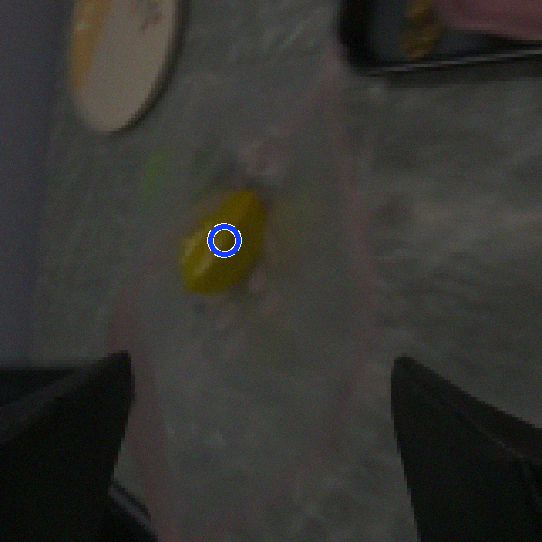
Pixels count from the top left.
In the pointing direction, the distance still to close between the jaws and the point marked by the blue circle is twenty centimetres.
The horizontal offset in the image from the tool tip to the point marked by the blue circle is three centimetres to the left.
